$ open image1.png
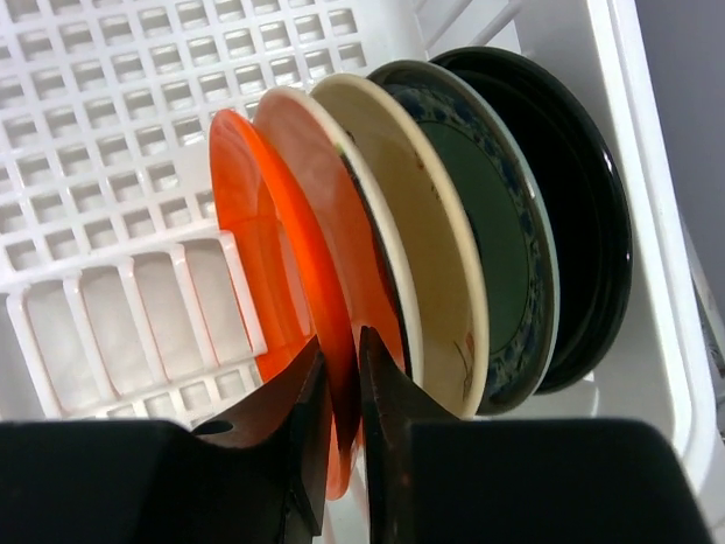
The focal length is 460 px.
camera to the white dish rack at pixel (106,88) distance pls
About 24.3 cm

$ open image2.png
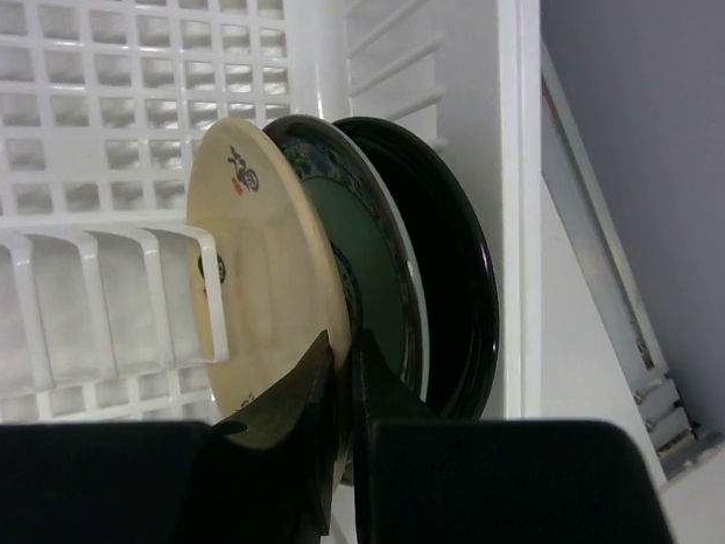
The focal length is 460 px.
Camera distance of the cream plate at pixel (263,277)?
About 18.9 cm

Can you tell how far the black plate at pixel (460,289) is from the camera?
About 14.5 cm

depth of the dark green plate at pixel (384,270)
About 14.8 cm

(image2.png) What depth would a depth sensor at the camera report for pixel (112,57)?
About 23.5 cm

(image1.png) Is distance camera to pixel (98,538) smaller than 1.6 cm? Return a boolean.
False

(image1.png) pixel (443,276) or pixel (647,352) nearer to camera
Pixel (443,276)

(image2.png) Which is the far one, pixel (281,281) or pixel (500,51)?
Pixel (281,281)

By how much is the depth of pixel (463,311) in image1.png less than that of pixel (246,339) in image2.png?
8.4 cm

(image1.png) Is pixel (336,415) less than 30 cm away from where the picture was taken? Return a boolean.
True

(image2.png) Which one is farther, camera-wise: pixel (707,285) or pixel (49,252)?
Pixel (707,285)

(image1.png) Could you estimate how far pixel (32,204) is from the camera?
About 23.8 cm

